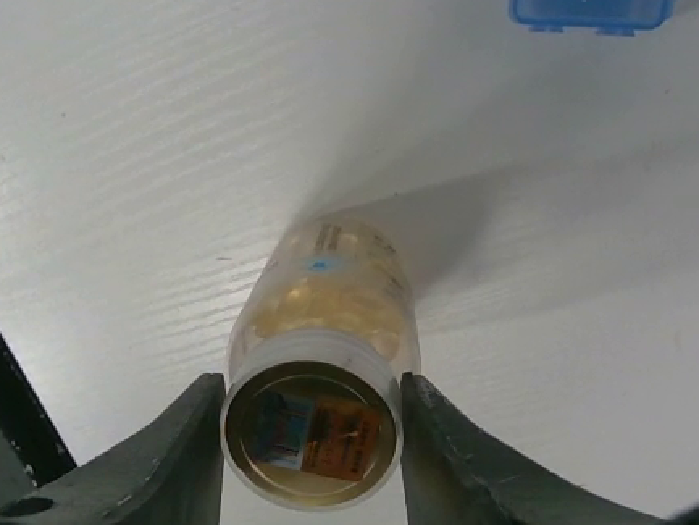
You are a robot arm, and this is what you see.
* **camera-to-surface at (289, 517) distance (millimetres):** 256
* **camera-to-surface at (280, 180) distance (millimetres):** 213
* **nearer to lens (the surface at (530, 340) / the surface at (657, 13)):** surface at (657, 13)
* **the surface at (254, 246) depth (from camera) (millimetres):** 221
